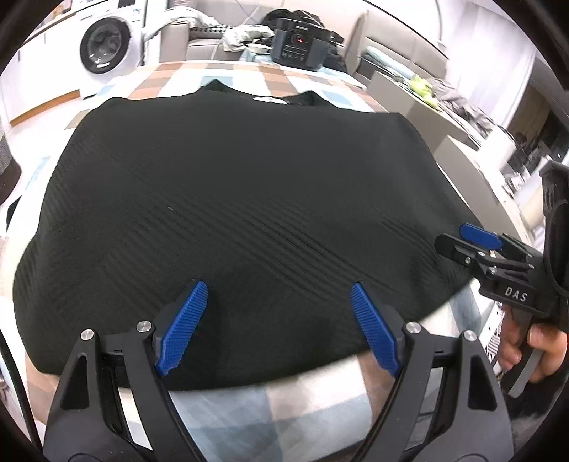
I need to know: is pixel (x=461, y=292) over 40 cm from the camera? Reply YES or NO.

NO

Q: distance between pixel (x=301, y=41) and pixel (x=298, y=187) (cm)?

93.6 cm

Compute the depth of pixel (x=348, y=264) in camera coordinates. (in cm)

15.1 cm

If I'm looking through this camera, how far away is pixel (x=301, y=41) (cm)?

71.1 cm

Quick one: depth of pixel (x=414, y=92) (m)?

0.714 m

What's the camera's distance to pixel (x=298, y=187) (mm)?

183 mm

